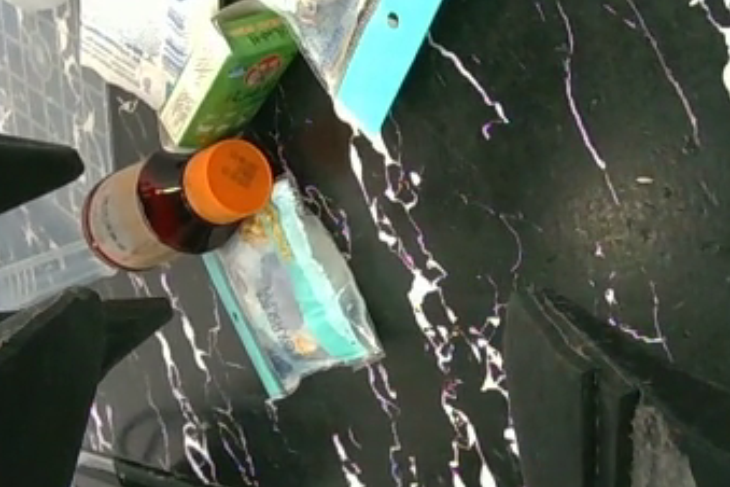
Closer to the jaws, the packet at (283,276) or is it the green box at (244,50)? The answer is the green box.
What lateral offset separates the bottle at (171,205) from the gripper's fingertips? Something like 2.2 in left.
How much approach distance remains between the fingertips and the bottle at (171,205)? About 4.7 in along the axis.
